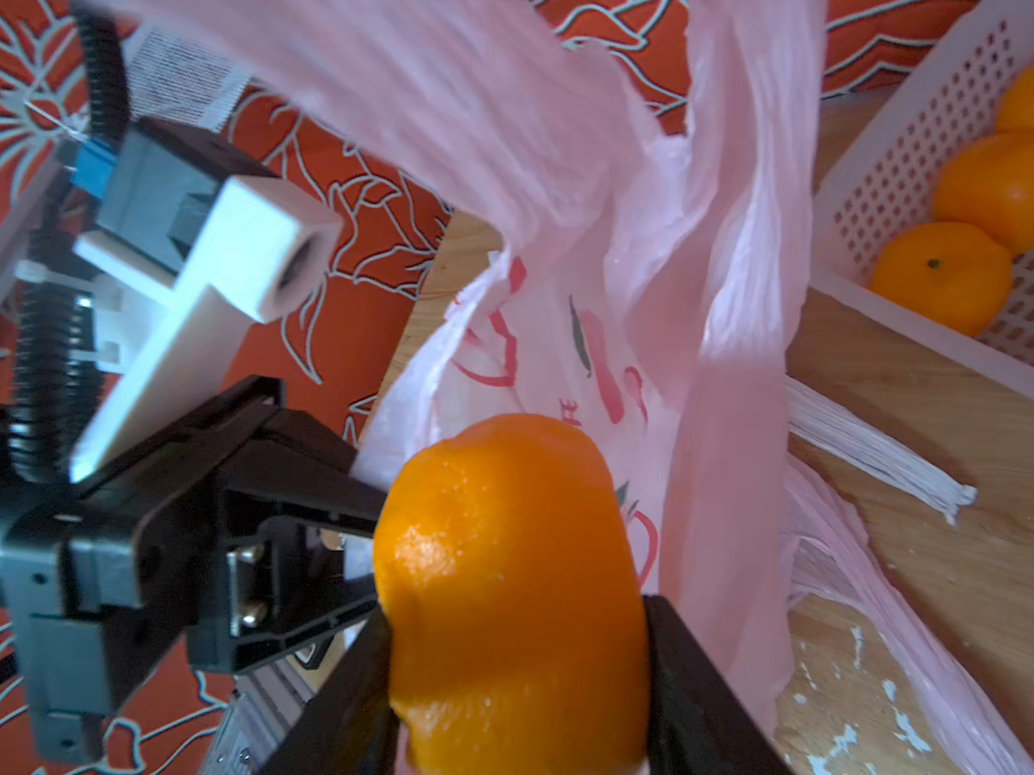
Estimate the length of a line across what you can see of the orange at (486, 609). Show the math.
Real size: about 4.4 cm
Opposite edges: (389, 621), (639, 591)
Apparent size = sqrt((639 - 389)^2 + (621 - 591)^2) = 252 px
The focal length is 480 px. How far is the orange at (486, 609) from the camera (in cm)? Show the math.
Depth = focal length * real size / apparent size = 480 * 4.4 / 252 = 8.4 cm
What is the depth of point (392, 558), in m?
0.083
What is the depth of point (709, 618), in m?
0.155
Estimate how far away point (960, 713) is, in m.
0.245
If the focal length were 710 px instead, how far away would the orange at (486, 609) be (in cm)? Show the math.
Depth = focal length * real size / apparent size = 710 * 4.4 / 252 = 12.4 cm
